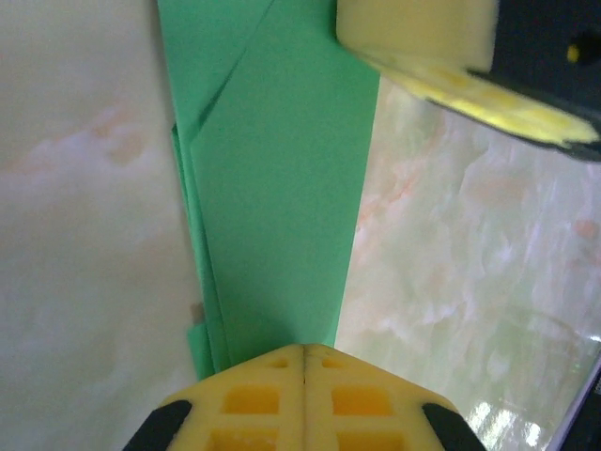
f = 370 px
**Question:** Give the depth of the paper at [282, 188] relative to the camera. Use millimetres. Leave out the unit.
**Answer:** 88

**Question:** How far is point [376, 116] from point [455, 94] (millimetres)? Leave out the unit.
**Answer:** 24

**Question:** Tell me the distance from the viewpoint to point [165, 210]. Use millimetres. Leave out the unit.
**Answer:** 72

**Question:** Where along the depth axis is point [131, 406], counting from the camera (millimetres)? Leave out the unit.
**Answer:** 72

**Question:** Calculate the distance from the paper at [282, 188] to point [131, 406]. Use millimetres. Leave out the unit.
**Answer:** 55

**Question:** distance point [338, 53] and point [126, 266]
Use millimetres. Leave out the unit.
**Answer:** 70

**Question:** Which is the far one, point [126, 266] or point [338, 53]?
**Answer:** point [338, 53]

